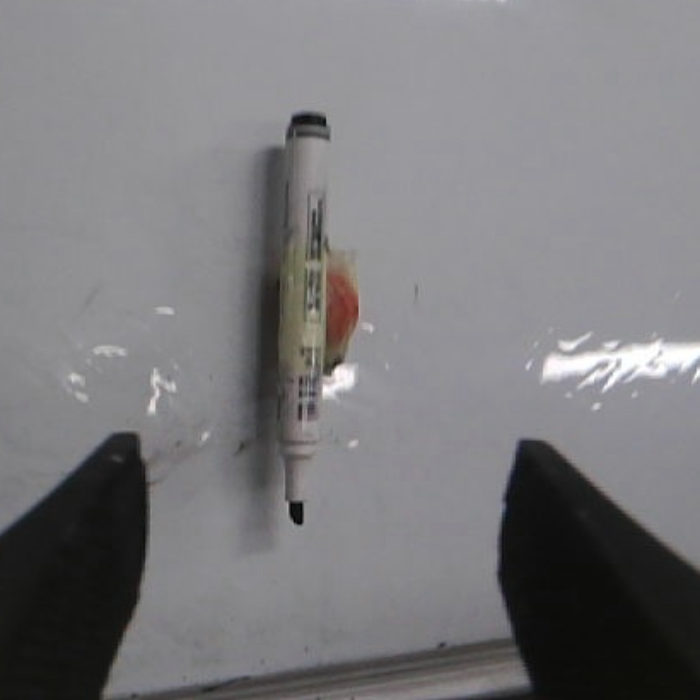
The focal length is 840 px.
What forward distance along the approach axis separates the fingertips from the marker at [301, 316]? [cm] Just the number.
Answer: 15.2
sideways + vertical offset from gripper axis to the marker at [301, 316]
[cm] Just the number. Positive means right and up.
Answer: -0.8, -4.3
